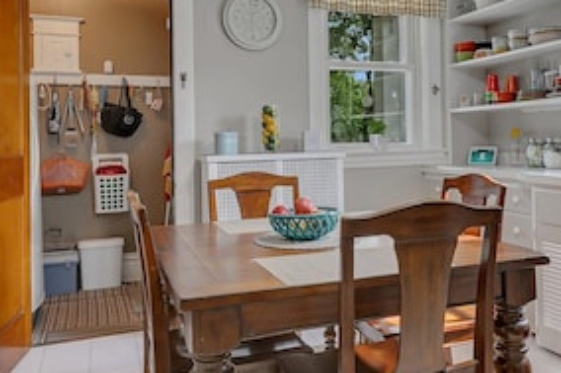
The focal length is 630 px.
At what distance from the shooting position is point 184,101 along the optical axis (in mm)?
3821

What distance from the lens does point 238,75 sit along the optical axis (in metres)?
3.93

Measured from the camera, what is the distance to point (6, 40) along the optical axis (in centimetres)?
318

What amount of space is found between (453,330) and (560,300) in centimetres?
122

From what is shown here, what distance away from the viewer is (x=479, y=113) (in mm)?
4359

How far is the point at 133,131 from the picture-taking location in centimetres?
530

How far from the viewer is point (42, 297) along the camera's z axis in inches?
179

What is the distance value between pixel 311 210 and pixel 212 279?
1.79 feet

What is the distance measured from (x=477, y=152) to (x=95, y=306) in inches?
109

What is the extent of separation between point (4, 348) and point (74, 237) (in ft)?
6.96

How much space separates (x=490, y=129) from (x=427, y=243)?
321 centimetres

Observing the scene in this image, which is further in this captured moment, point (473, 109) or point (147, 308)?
point (473, 109)

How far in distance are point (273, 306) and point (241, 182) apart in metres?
1.42

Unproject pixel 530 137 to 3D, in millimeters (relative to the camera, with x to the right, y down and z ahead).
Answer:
(1632, -322, 3966)

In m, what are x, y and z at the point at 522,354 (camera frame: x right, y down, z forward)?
(0.71, 0.49, 1.82)

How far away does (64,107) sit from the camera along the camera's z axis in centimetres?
522

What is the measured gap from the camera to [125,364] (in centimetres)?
332

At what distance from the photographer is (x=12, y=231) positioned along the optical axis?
3.29 meters

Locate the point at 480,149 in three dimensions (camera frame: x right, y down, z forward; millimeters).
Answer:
(1376, -258, 4199)

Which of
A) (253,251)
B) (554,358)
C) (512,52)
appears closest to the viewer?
(253,251)

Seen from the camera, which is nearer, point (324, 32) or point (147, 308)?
point (147, 308)

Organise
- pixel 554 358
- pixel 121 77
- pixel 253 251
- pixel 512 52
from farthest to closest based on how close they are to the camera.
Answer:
pixel 121 77, pixel 512 52, pixel 554 358, pixel 253 251
